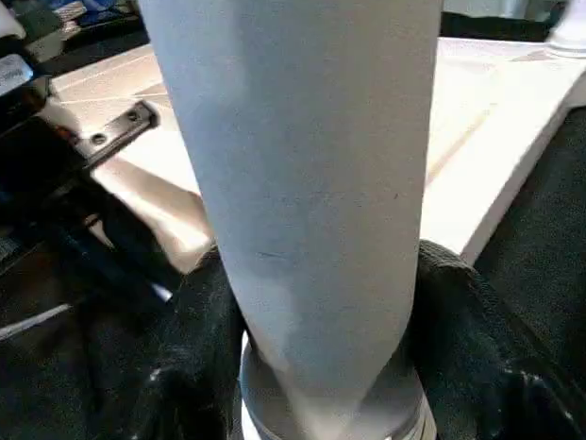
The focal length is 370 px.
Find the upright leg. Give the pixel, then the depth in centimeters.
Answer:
(304, 183), 5.5 centimeters

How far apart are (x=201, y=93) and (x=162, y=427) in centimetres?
4.9

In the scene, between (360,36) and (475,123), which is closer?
(360,36)

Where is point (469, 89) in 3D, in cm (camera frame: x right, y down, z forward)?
(15.4, -11.5, 32.8)

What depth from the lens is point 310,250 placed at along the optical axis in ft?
0.206

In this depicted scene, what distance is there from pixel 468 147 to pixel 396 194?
230mm

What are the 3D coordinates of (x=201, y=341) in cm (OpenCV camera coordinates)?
(-1.7, 2.2, 6.7)

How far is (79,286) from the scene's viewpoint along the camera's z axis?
8.97 inches

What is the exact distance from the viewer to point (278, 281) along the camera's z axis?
0.068 meters

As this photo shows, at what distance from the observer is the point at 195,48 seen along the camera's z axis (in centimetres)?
4.9

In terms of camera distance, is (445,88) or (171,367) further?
(445,88)

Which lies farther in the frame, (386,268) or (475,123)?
(475,123)

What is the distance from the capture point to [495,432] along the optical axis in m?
0.063

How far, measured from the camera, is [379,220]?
62 mm

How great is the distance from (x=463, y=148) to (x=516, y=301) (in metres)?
0.123

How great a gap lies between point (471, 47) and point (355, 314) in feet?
1.357

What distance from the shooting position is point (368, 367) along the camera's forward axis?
0.262ft

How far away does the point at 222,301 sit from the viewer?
0.076 metres
